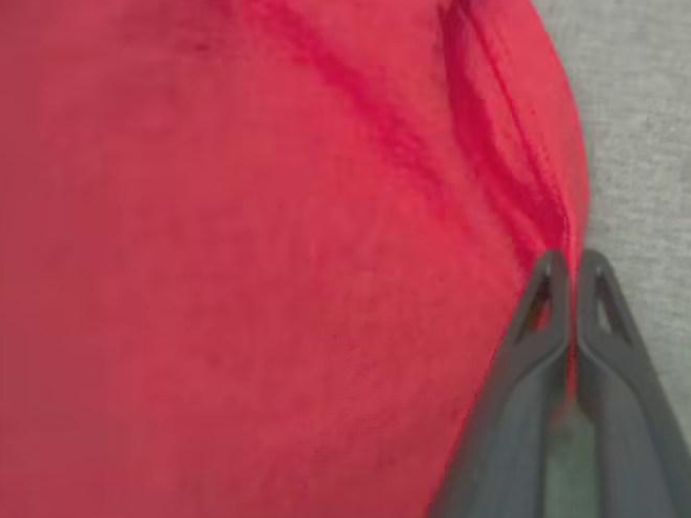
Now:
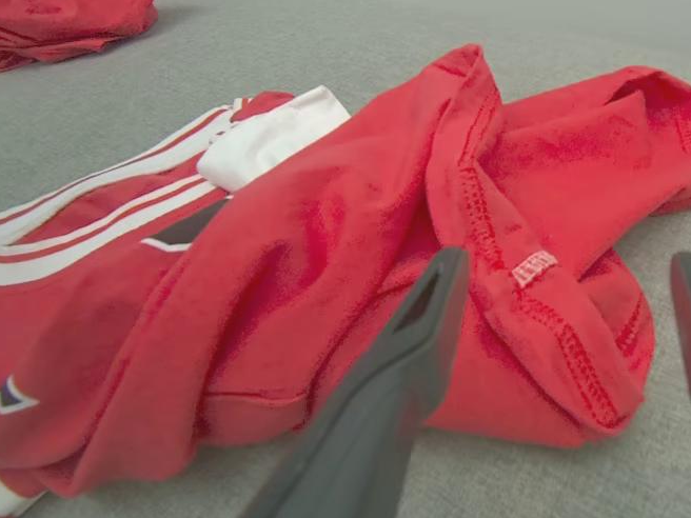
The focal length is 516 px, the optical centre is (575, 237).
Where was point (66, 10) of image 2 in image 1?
out of view
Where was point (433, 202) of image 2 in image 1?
moved
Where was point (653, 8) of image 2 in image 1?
out of view
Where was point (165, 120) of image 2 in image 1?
out of view
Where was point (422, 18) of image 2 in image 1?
out of view
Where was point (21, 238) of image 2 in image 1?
out of view
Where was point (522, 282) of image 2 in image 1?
moved
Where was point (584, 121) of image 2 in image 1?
out of view
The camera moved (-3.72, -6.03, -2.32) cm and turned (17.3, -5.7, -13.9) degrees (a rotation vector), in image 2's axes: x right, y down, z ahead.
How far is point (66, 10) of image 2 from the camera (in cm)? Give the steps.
In image 1: out of view, so can't triangulate
Estimated depth ≈ 37.1 cm
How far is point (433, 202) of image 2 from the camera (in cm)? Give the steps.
In image 1: it moved, so can't triangulate
Estimated depth ≈ 14.4 cm
